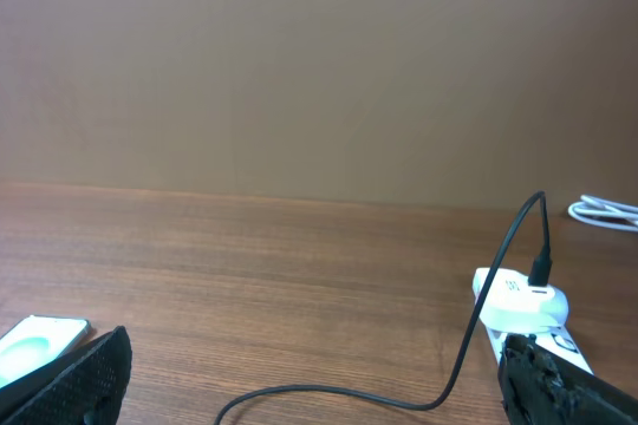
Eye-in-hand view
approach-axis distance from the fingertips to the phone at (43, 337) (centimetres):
19.0
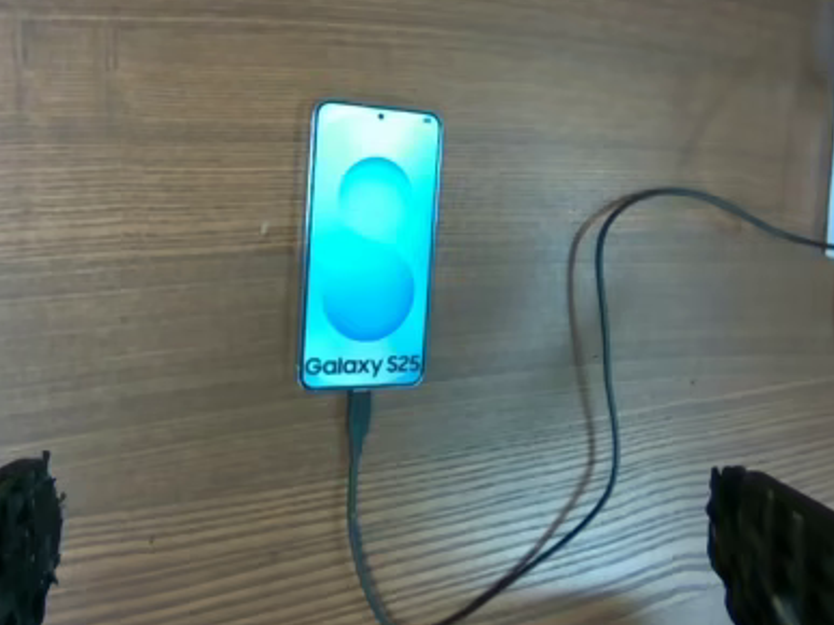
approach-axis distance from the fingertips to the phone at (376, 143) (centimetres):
27.3
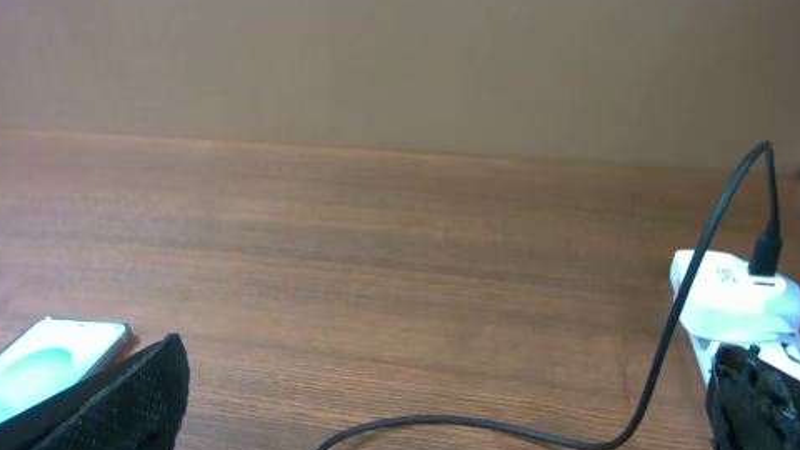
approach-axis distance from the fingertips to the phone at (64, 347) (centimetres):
19.1
